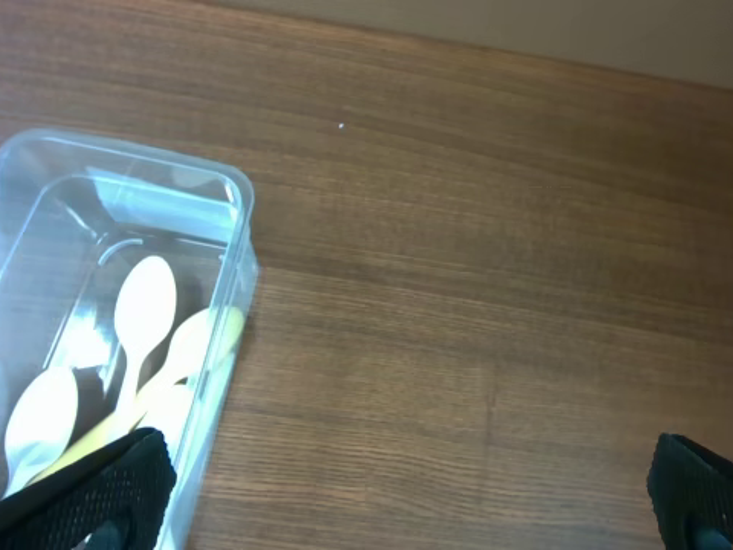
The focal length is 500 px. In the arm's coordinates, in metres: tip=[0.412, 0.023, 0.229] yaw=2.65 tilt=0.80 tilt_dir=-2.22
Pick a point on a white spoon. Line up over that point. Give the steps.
White spoon: at (45, 411)
Going straight down, the gripper lands at: (348, 459)
Gap right in the picture: about -0.180 m
Gap up in the picture: about 0.023 m
Picture right, in the arm's axes = (cos(yaw), sin(yaw)) = (cos(2.65), sin(2.65)) = (-0.882, 0.472)
Picture up, in the arm's axes = (-sin(yaw), cos(yaw)) = (-0.472, -0.882)
Move = gap right * picture right + gap up * picture up = -0.180 * (-0.882, 0.472) + 0.023 * (-0.472, -0.882) = (0.148, -0.105) m
Goal = tip + move = (0.412, 0.023) + (0.148, -0.105) = (0.560, -0.082) m
Distance to move = sqrt(0.148^2 + (-0.105)^2) = 0.181 m
Lined up already (within 0.02 m)? 0.181 >= 0.02, so no
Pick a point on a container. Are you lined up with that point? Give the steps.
Container: at (106, 200)
Going straight down, the gripper lands at: (348, 459)
Gap right in the picture: about -0.163 m
Gap up in the picture: about 0.150 m
Picture right, in the arm's axes = (cos(yaw), sin(yaw)) = (cos(2.65), sin(2.65)) = (-0.882, 0.472)
Picture up, in the arm's axes = (-sin(yaw), cos(yaw)) = (-0.472, -0.882)
Move = gap right * picture right + gap up * picture up = -0.163 * (-0.882, 0.472) + 0.150 * (-0.472, -0.882) = (0.073, -0.209) m
Goal = tip + move = (0.412, 0.023) + (0.073, -0.209) = (0.485, -0.186) m
Distance to move = sqrt(0.073^2 + (-0.209)^2) = 0.221 m
Lined up (within 0.02 m)? 0.221 >= 0.02, so no
